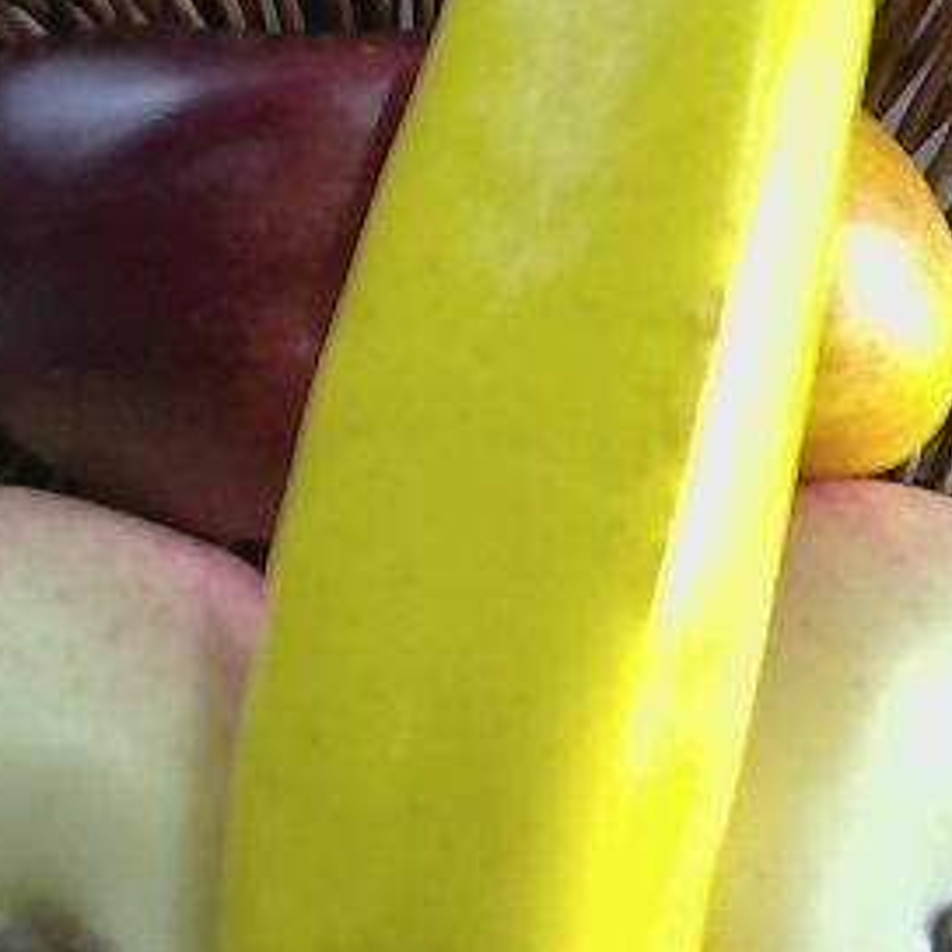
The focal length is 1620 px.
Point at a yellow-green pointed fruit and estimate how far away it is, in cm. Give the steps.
Location: (540, 495)
Endpoints: (316, 385), (792, 467)
Span in pixels = sqrt((792 - 316)^2 + (467 - 385)^2) = 483 px
Real span: about 4.0 cm
Depth = focal length * real span / span in pixels = 1620 * 4.0 / 483 = 13.4 cm
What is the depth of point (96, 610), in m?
0.155
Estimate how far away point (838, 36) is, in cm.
13.5
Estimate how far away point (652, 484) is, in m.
0.123
